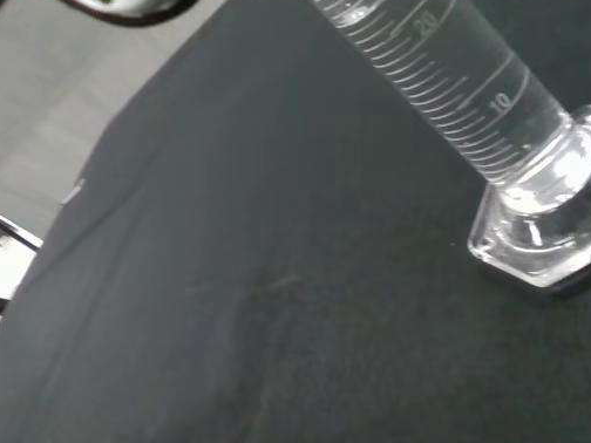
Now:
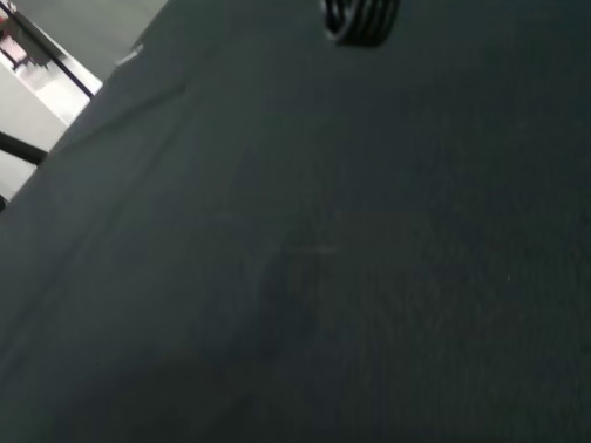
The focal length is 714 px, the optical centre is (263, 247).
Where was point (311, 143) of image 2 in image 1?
[252, 200]
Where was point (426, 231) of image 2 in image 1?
[370, 232]
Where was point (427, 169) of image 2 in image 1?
[359, 183]
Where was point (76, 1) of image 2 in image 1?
[15, 168]
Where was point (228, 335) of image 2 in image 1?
[211, 387]
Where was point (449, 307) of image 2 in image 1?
[406, 285]
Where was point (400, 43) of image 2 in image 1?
[312, 96]
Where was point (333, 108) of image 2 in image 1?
[265, 166]
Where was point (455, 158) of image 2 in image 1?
[381, 166]
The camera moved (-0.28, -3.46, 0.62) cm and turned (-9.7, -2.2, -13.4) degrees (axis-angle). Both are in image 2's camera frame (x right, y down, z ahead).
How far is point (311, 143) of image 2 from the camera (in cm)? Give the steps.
Match in image 1: (252, 200)
Lens distortion: small
Corrected for the turn = (252, 200) rotated by (9.7, 2.2, 13.4) degrees = (305, 79)
Parallax in y = 79 − 143 = -64 px
Pixels from centre = 79 − 247 = -168 px
Depth = (focal length × move down − pixels from centre × move ahead) ÷ parallax = (714 × (-3.46) − (-168) × 0.62) ÷ (-64) = (-2470.44 − (-104.16)) ÷ (-64) = -2366.28 ÷ (-64) = 37.0 cm
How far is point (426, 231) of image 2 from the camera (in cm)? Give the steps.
Match in image 1: (370, 232)
Lens distortion: small
Corrected for the turn = (370, 232) rotated by (9.7, 2.2, 13.4) degrees = (415, 139)
Parallax in y = 139 − 231 = -92 px
Pixels from centre = 139 − 247 = -108 px
Depth = (focal length × move down − pixels from centre × move ahead) ÷ parallax = (714 × (-3.46) − (-108) × 0.62) ÷ (-92) = (-2470.44 − (-66.96)) ÷ (-92) = -2403.48 ÷ (-92) = 26.1 cm
